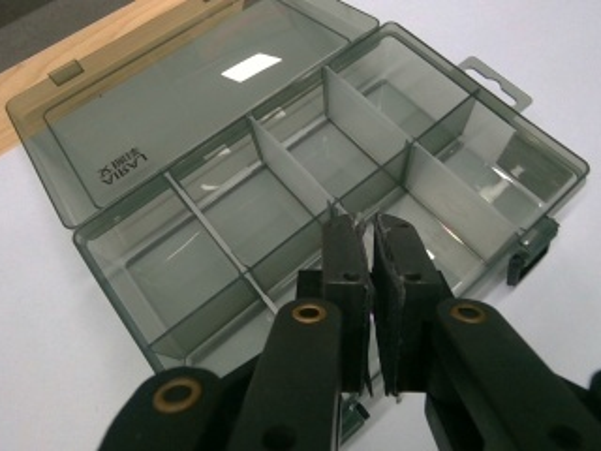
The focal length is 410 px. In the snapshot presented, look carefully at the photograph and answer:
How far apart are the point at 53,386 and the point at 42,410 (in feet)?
0.035

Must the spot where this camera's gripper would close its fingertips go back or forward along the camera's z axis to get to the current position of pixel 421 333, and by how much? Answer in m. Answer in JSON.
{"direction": "back", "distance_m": 0.038}

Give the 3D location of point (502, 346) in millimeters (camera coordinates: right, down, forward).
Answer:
(31, 19, 61)

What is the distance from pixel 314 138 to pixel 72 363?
17.0 cm

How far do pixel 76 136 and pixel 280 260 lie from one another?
0.154 meters

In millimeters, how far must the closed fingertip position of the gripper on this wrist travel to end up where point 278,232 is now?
107

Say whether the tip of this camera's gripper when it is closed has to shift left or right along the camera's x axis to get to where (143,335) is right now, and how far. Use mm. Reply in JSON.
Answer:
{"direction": "left", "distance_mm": 76}

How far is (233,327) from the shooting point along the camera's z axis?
0.197m

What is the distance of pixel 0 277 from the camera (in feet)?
0.729

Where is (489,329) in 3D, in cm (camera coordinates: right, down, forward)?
(3.1, 1.7, 6.5)

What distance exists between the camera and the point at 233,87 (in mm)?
257

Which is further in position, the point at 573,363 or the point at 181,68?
the point at 181,68

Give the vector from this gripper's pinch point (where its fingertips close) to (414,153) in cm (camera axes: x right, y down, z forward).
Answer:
(3.8, -4.2, 7.6)

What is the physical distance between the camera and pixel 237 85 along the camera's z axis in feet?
0.844

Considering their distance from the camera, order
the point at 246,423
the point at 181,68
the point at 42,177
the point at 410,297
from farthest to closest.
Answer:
the point at 181,68, the point at 42,177, the point at 410,297, the point at 246,423

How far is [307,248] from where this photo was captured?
0.193 m

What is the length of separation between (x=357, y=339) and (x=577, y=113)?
236 millimetres

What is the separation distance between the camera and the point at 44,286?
0.714ft

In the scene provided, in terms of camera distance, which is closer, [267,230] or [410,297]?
[410,297]

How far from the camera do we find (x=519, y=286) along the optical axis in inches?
7.64

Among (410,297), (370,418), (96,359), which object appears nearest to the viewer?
(410,297)

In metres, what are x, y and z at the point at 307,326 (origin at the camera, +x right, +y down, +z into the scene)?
(0.001, 0.017, 0.067)

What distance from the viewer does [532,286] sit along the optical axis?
7.61 inches

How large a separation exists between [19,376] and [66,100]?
0.529 ft

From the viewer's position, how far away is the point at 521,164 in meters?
0.202

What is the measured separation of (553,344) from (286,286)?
0.128 metres

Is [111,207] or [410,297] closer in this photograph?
[410,297]
